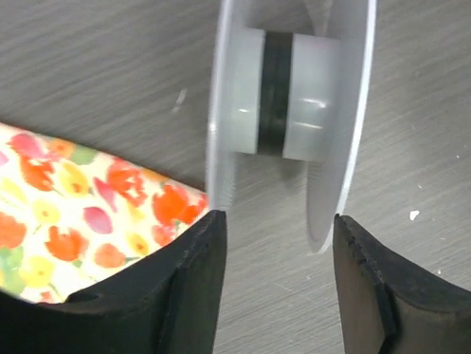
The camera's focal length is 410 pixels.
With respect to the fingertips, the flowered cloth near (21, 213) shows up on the left side of the frame.
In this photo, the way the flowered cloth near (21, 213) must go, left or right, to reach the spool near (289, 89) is right.
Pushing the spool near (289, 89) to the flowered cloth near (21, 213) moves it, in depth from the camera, farther
